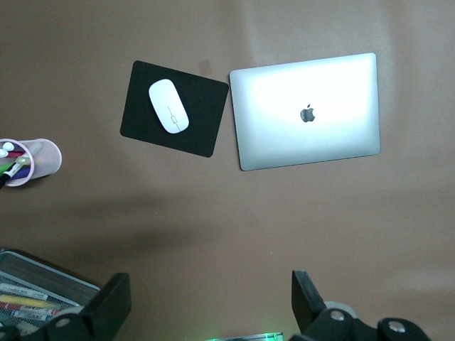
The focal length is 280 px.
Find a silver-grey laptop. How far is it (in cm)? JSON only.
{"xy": [303, 111], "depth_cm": 57.9}
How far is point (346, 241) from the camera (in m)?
0.628
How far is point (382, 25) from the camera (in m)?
0.555
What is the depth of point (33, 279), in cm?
59.2
